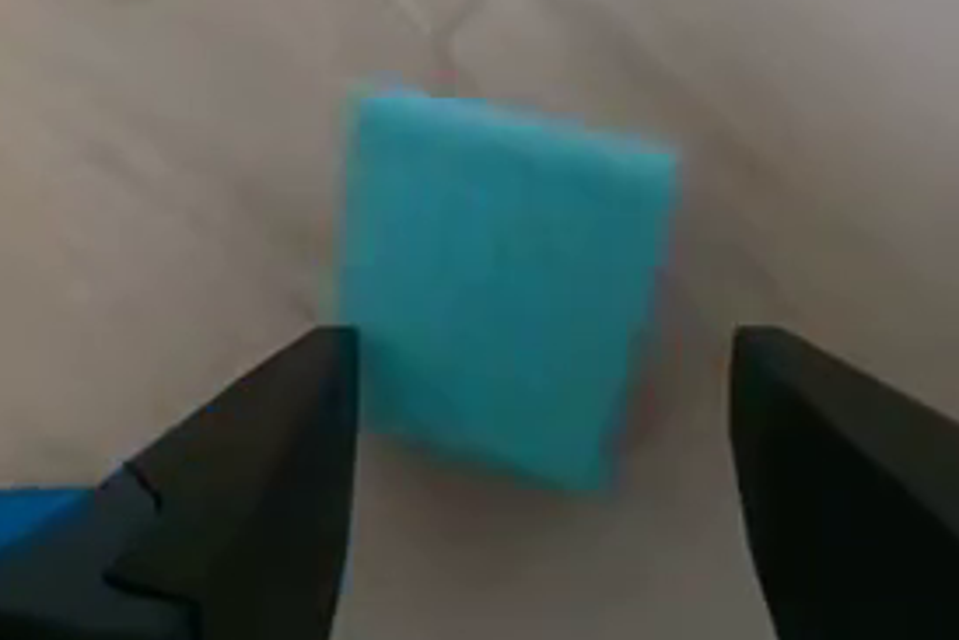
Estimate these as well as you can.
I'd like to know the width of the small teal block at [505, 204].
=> 2.9 cm
